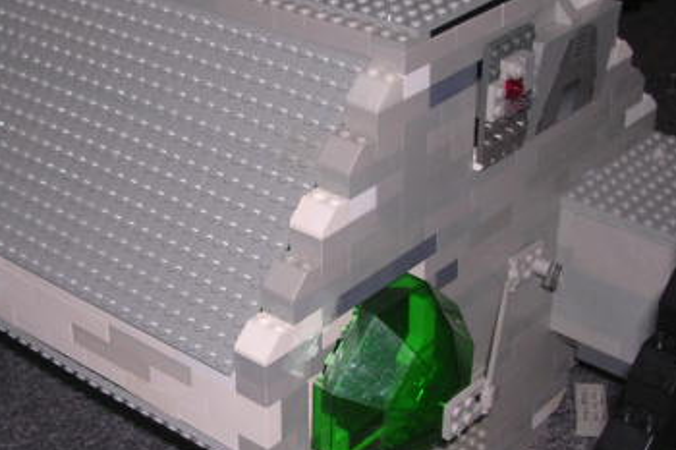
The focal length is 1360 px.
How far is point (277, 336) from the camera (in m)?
0.50
